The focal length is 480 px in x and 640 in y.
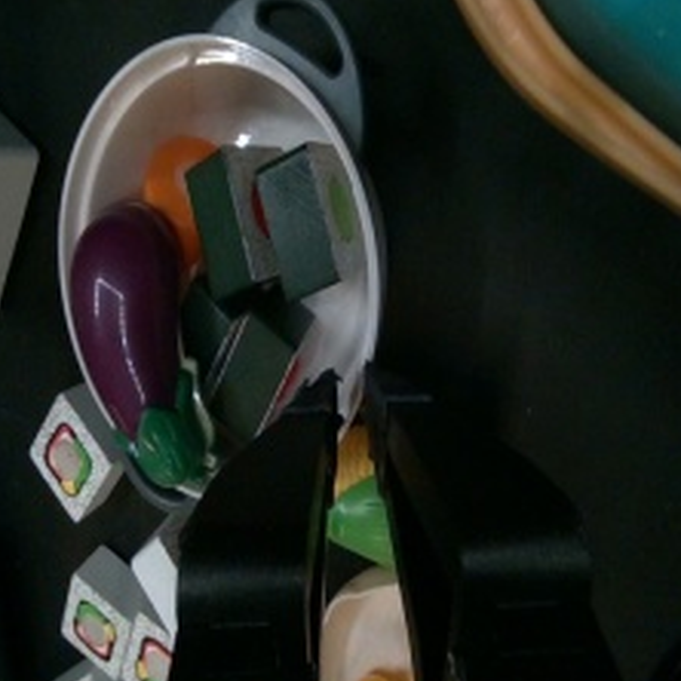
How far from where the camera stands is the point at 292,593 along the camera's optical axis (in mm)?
71

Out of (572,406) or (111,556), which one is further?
(111,556)

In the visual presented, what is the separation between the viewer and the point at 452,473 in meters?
0.09

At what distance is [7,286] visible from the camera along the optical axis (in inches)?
9.06

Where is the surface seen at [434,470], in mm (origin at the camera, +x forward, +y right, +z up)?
(88, 17, -18)

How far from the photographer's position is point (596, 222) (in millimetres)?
160

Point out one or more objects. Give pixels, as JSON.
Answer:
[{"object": "pot", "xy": [118, 145]}]

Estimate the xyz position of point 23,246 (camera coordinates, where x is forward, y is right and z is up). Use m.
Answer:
(0.223, -0.151, 0.033)

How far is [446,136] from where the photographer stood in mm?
168

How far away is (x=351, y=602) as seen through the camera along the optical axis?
0.20 meters

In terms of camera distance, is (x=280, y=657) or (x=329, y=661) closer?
(x=280, y=657)

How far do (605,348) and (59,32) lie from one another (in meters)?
0.24

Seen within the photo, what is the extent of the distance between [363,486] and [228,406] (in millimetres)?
52

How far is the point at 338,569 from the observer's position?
0.676 ft

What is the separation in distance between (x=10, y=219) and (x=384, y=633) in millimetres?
207

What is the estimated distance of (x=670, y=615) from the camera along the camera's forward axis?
0.588ft

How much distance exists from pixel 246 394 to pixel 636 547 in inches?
5.76

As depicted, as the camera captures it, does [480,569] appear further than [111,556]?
No
